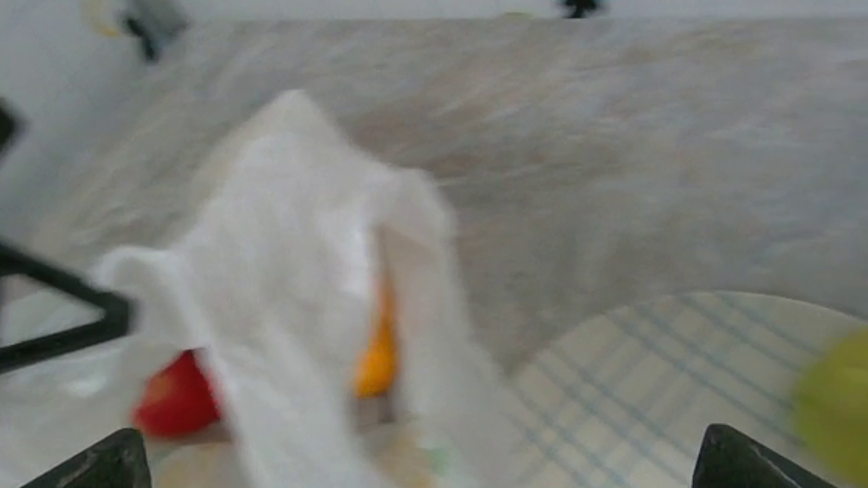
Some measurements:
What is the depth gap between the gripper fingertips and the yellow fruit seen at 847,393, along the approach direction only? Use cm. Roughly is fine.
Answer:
10 cm
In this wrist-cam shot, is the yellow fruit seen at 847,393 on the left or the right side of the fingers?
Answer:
right
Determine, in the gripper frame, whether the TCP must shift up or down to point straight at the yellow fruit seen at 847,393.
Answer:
down
